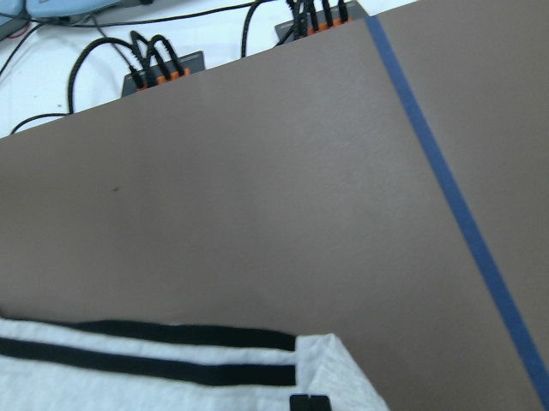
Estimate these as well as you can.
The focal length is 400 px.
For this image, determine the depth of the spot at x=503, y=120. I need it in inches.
About 10.1 in.

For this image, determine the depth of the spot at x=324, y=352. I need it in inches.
About 8.3 in.

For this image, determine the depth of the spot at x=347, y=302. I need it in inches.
About 9.1 in.

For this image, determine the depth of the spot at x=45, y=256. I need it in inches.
About 10.9 in.

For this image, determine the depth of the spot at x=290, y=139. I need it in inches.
About 11.0 in.

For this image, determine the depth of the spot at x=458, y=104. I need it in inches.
About 10.5 in.

